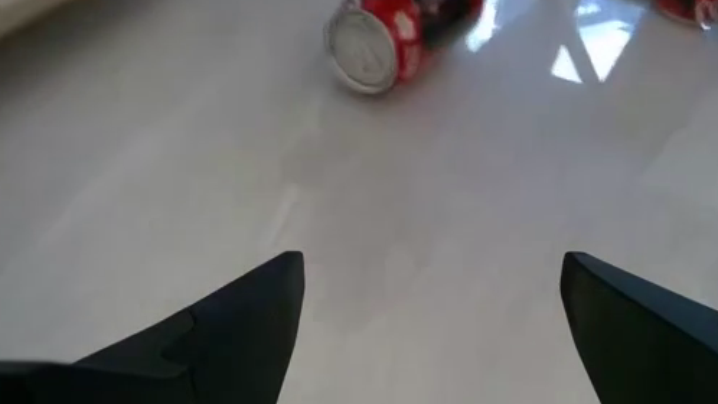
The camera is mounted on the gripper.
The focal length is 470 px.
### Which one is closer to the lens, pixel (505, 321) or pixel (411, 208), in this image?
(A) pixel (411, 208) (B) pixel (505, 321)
B

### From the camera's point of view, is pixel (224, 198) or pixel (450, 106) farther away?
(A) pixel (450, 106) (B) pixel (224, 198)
A

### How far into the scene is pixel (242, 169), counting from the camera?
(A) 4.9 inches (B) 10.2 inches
B

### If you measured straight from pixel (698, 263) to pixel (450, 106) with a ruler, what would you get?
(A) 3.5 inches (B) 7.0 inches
B

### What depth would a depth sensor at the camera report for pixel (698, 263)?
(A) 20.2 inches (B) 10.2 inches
B

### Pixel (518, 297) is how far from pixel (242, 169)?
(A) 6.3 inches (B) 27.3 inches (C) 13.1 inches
A

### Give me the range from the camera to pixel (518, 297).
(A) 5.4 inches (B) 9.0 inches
B

